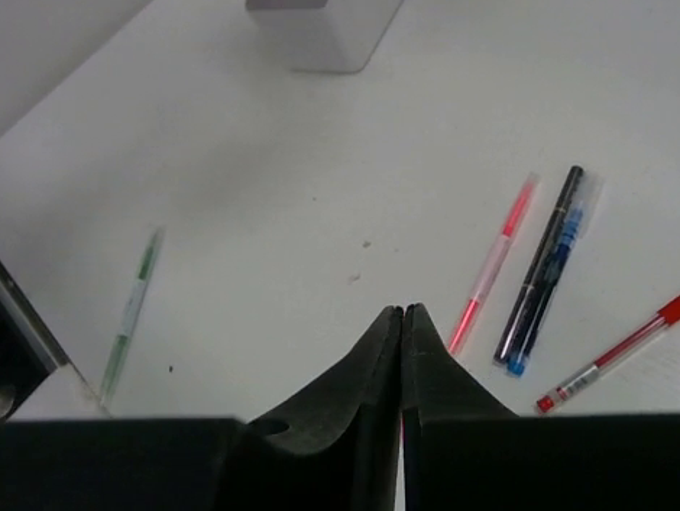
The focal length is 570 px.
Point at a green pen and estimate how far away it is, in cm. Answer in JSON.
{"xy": [132, 310], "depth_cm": 45.4}
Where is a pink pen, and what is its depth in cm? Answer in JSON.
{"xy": [492, 265], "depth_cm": 36.6}
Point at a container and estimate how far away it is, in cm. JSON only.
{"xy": [330, 13], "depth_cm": 46.2}
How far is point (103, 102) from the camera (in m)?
0.636
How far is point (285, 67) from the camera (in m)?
0.557
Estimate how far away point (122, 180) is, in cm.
54.8
